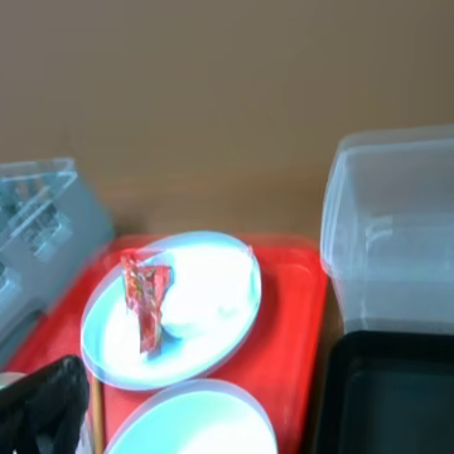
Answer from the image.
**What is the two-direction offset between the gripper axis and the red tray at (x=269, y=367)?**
Move 1.4 centimeters left and 18.6 centimeters down.

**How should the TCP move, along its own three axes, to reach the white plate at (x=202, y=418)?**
5.9 centimeters left, 17.3 centimeters down and 13.5 centimeters forward.

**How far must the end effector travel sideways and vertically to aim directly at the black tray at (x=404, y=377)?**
Jog 9.3 centimeters right and 17.0 centimeters down.

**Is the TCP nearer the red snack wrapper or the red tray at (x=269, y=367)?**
Go with the red tray.

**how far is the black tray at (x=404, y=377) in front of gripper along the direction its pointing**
About 17.1 centimeters along the axis.

